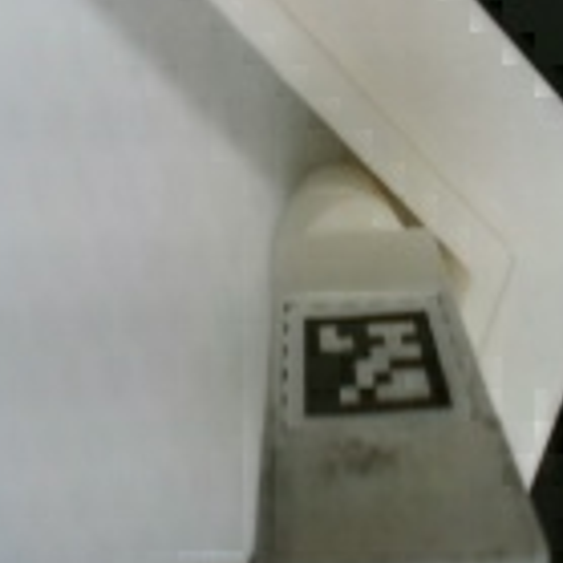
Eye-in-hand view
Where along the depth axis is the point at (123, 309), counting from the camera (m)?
I'd estimate 0.160 meters.
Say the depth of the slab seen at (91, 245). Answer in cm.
Maybe 15.8 centimeters.
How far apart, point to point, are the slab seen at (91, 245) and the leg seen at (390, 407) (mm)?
Just about 97 millimeters.
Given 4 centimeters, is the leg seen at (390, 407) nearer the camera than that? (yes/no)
No.
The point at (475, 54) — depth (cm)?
It's 12.6 centimeters away.
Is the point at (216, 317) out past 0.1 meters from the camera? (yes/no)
Yes.
